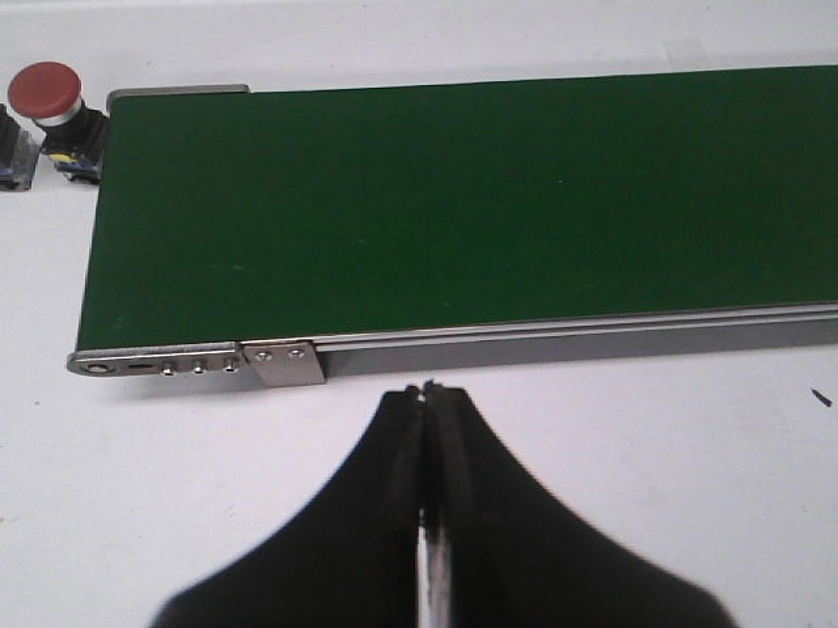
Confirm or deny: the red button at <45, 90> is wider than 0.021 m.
Yep
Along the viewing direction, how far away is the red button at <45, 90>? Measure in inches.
14.0 in
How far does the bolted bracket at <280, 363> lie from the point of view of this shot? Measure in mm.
328 mm
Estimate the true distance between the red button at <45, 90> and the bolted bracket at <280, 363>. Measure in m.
0.202 m
